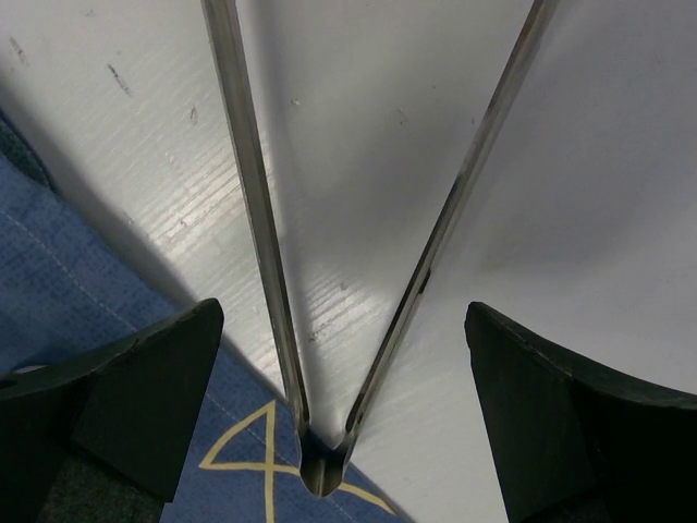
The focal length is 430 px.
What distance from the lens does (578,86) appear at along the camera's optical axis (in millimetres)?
140

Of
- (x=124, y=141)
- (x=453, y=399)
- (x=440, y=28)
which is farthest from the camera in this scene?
(x=453, y=399)

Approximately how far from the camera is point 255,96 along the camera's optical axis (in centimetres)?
14.9

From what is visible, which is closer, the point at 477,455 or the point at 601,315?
the point at 601,315

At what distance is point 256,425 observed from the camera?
194mm

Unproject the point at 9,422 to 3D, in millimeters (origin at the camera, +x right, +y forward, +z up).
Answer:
(-51, 61, -24)

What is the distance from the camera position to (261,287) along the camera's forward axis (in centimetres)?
17.4

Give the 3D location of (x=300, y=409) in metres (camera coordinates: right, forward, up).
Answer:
(-0.026, 0.192, -0.067)

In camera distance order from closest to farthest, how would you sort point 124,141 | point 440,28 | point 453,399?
point 440,28, point 124,141, point 453,399

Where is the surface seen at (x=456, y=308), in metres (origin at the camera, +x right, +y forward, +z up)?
(0.040, 0.171, -0.020)

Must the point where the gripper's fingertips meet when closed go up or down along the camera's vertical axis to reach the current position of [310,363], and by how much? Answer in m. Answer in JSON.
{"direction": "down", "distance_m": 0.027}

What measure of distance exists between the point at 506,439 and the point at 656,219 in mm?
101

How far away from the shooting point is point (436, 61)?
141 millimetres

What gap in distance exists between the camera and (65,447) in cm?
7.3

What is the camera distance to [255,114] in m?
0.151

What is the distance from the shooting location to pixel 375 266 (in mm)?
167

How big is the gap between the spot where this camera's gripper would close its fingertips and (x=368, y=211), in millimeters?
39

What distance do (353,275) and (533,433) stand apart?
92 millimetres

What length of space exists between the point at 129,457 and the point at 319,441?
119 millimetres

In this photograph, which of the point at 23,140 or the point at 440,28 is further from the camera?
the point at 23,140

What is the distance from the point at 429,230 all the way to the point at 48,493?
129 mm

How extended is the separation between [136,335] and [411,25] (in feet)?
0.406

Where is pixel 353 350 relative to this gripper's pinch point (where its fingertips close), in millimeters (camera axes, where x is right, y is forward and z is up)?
(4, 32, -20)

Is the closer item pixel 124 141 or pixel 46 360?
pixel 124 141

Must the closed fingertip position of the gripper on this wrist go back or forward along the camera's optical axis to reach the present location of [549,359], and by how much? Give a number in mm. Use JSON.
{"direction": "back", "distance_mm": 56}

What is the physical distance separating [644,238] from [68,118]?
0.217m

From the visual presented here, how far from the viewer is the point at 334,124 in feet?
0.492
